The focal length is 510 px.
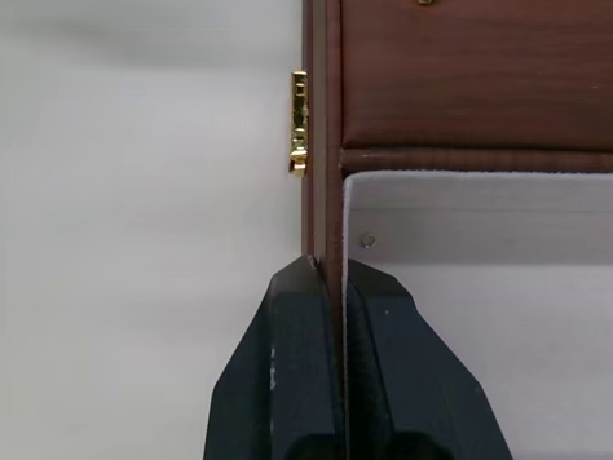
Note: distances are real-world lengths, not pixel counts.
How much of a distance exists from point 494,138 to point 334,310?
4.0 centimetres

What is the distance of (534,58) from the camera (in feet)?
0.300

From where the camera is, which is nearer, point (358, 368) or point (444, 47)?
point (358, 368)

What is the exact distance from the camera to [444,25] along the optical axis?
0.301ft

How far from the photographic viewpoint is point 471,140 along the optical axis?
0.282ft

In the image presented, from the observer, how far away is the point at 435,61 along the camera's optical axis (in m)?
0.089

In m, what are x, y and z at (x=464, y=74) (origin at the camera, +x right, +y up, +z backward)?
(0.028, 0.027, -0.089)

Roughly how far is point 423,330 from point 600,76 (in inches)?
2.33

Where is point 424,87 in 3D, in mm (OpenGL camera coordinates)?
(20, 25, -87)

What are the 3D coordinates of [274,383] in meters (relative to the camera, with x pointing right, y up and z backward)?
(-0.004, -0.019, -0.062)

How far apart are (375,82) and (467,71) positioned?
0.67 inches

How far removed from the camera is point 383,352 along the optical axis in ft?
0.219

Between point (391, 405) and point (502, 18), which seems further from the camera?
point (502, 18)

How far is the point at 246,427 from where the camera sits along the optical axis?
0.198ft

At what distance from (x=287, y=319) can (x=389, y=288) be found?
0.018 meters

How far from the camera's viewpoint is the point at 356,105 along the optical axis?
0.279 feet

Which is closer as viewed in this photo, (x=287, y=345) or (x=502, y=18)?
(x=287, y=345)

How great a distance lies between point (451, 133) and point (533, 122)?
0.050 feet

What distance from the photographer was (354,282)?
8.0 cm

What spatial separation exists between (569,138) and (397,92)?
0.102 feet

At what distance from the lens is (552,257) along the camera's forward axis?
0.417 ft
